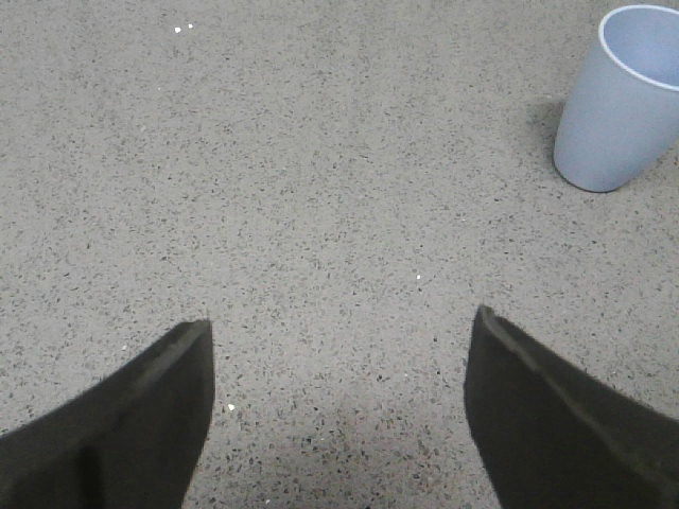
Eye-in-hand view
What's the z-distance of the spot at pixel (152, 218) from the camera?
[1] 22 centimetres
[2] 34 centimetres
[2] 34 centimetres
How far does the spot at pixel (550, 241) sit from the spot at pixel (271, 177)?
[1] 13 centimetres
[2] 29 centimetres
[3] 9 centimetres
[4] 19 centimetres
[4] 19 centimetres
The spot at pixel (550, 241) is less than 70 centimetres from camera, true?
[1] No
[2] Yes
[2] Yes
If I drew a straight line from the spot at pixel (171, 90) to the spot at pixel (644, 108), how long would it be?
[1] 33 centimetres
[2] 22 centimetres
[1] 33 centimetres
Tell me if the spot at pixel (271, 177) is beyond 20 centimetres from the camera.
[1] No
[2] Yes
[2] Yes
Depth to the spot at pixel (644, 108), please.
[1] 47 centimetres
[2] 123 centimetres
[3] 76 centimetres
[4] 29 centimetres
[4] 29 centimetres
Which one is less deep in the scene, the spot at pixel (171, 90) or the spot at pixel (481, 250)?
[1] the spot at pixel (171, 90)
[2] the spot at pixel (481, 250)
[2] the spot at pixel (481, 250)
